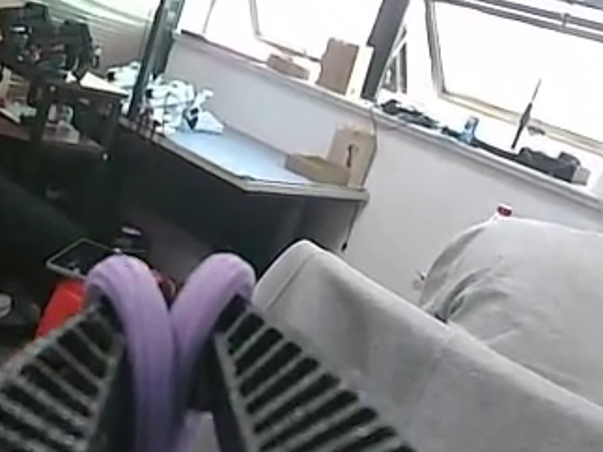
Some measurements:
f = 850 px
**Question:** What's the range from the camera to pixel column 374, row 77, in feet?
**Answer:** Somewhere near 9.4 feet.

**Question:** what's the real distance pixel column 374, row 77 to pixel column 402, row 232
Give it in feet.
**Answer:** Somewhere around 1.8 feet.

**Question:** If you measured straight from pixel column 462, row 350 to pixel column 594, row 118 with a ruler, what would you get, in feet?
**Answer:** I'd say 6.0 feet.

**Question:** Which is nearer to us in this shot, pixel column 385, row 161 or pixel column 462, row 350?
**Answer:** It looks like pixel column 462, row 350 is nearer.

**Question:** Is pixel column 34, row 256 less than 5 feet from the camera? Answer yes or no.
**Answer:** no

